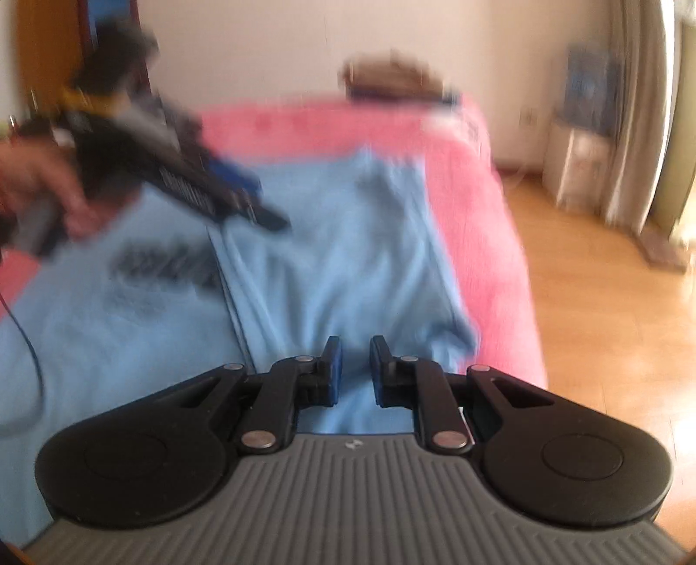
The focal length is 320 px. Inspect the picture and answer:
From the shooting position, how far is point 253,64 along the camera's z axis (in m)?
1.419

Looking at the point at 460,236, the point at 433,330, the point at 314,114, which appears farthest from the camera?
the point at 314,114

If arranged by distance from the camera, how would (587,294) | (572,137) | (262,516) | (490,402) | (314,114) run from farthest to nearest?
(572,137) → (587,294) → (314,114) → (490,402) → (262,516)

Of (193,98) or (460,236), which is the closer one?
(460,236)

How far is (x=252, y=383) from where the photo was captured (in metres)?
0.080

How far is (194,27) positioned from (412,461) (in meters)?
2.141

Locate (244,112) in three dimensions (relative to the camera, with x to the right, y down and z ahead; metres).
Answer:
(-0.298, -0.433, 0.772)

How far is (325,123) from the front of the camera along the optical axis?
21.85 inches

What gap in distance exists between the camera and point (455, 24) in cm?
108.6

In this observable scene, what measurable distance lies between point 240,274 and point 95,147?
128 millimetres

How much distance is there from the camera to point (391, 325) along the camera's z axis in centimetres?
16.4

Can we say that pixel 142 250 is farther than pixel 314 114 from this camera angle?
No

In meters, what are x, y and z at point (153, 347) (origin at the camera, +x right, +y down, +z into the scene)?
(-0.126, 0.048, 0.172)

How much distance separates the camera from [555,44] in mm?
980

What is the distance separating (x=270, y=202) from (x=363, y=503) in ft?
0.922

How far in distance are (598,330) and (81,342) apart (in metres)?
1.085

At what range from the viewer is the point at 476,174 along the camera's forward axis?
329 mm

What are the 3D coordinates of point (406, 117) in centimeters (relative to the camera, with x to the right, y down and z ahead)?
(9.6, -28.0, 53.5)

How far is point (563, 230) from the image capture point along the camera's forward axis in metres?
1.121

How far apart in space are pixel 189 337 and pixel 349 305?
0.100 meters

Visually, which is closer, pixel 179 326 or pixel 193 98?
pixel 179 326

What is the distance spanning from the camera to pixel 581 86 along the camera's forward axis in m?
0.923

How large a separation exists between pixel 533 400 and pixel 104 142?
218mm
